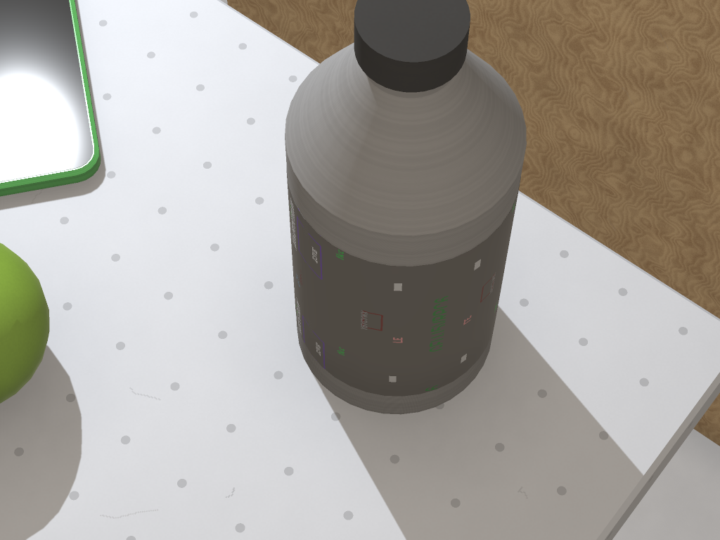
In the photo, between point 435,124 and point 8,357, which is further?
point 8,357

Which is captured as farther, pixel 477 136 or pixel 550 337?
pixel 550 337

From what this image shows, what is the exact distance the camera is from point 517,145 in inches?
17.24

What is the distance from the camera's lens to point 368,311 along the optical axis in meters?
0.470

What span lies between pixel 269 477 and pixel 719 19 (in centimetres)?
58.1

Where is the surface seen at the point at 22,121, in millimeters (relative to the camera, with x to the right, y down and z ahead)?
(-127, -56, 582)

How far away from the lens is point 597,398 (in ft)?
1.761

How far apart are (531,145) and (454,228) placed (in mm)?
821

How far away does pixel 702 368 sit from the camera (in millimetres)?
542

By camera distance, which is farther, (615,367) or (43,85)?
(43,85)

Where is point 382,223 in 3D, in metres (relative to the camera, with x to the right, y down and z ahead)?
(0.006, -0.013, 0.427)

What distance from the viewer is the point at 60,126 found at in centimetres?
58.1

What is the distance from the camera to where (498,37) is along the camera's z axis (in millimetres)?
1159

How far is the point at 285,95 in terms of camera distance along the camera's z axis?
0.599 meters

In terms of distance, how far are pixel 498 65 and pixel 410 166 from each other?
0.784m

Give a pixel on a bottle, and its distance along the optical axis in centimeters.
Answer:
[401,207], 42.4 centimeters

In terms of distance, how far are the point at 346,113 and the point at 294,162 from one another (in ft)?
0.086

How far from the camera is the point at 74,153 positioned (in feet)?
1.887
